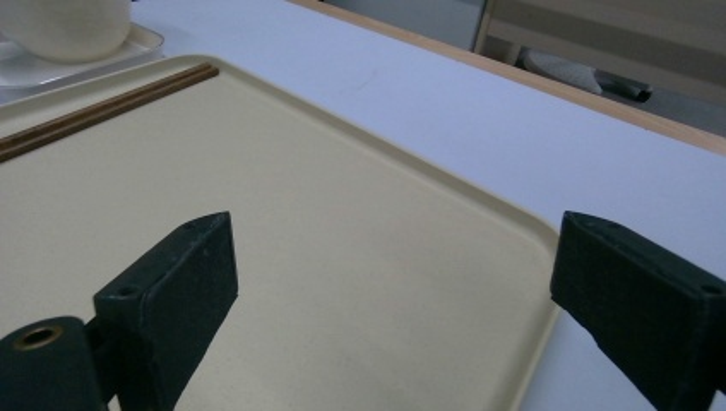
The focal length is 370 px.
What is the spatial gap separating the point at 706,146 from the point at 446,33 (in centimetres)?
122.4

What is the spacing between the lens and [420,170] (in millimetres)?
265

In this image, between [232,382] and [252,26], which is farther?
[252,26]

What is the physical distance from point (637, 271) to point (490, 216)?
171 millimetres

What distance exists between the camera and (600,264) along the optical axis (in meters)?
0.082

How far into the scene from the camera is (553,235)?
0.731ft

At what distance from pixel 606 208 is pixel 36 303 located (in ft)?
1.119

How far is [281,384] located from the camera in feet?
0.518

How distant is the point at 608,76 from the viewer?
171.1cm

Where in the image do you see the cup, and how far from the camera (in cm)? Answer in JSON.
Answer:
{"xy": [69, 26], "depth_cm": 31.5}

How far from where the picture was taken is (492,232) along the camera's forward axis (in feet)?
0.763

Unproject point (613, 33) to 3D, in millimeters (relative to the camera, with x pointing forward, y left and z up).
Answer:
(1157, -788, 538)

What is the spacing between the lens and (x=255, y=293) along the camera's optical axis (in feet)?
0.619

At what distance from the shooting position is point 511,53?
171.8cm

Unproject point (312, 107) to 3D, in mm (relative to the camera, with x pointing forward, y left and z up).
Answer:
(309, 41, 81)

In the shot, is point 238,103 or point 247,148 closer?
point 247,148

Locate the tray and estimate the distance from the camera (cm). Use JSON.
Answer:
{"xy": [478, 194], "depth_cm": 24.7}

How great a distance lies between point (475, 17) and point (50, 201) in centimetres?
143.1

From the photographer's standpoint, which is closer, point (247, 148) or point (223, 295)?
point (223, 295)
